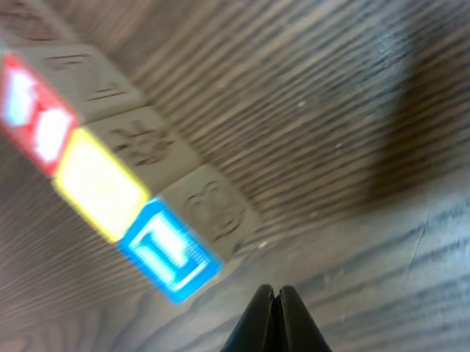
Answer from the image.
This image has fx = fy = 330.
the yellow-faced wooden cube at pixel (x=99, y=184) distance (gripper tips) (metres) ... 0.065
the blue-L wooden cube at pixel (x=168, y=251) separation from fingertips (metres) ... 0.036
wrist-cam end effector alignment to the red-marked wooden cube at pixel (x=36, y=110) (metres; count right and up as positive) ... [-0.073, +0.049]
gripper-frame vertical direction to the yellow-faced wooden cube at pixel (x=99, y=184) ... up
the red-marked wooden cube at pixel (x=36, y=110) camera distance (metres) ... 0.101
